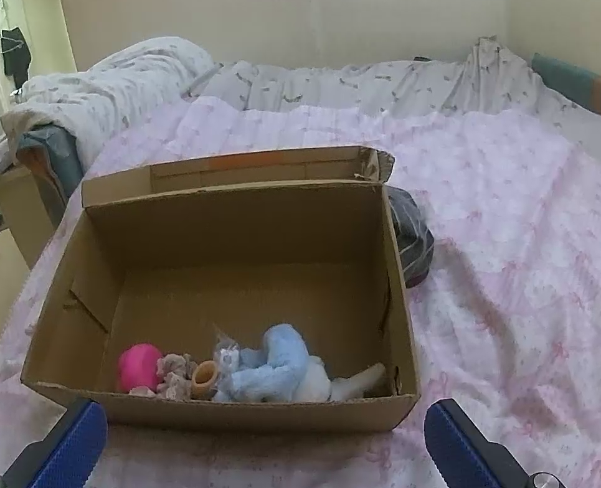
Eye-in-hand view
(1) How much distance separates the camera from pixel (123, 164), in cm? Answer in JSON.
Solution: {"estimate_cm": 65.4}
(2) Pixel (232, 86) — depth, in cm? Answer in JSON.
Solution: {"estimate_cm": 105.9}
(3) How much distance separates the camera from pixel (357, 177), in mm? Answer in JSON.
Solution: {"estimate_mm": 488}
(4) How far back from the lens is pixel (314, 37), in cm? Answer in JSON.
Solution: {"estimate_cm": 156.0}
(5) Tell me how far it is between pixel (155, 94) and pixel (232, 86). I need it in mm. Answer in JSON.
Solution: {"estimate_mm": 242}
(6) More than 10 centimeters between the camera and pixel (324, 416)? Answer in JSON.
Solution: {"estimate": true}
